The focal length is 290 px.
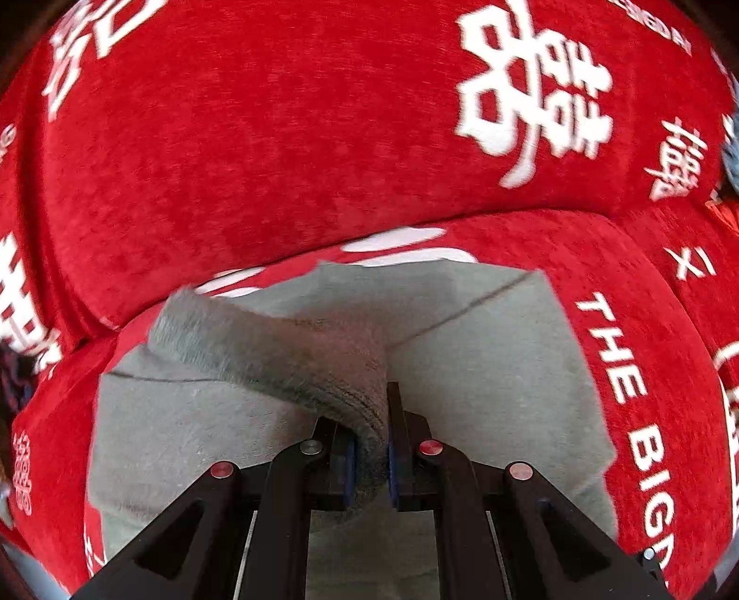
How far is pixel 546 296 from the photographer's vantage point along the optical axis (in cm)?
19.1

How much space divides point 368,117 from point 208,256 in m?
0.19

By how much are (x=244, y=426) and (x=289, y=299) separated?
4.52 inches

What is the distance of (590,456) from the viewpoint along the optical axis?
0.11 meters

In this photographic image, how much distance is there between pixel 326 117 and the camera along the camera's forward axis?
174 mm

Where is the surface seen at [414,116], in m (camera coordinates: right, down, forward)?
(0.032, -0.135, 0.179)

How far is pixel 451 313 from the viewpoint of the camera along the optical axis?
20.0 centimetres

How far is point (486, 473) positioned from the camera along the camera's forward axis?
0.07 meters

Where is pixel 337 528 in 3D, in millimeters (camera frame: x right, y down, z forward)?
(-18, 122, 119)

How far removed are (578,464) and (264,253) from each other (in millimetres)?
297

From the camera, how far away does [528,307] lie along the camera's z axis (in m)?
0.19

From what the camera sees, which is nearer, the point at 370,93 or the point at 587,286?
the point at 370,93

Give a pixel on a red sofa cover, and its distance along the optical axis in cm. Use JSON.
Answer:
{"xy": [285, 151], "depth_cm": 18.7}

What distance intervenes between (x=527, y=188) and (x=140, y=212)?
35.8 cm

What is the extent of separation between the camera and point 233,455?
16.2 centimetres

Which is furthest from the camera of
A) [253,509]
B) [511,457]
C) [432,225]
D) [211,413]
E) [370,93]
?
[432,225]

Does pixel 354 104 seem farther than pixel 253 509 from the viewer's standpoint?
Yes

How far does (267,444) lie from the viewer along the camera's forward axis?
165 mm
